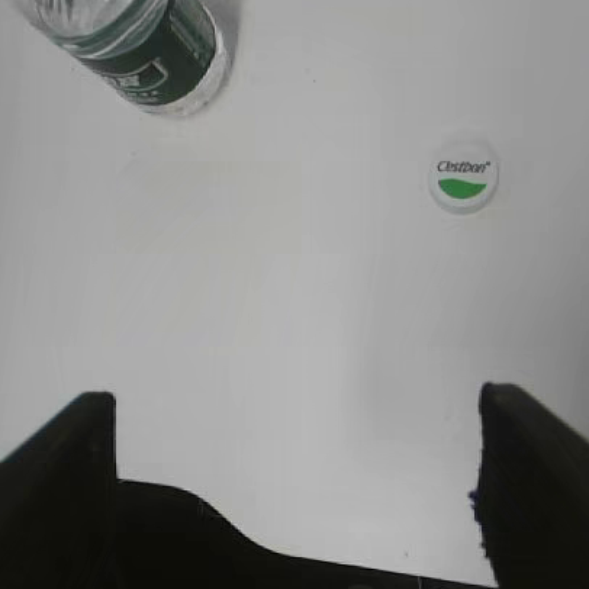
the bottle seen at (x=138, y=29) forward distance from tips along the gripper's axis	20.9 centimetres
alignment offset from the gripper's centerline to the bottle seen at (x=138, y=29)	Left 6.0 centimetres, up 5.2 centimetres
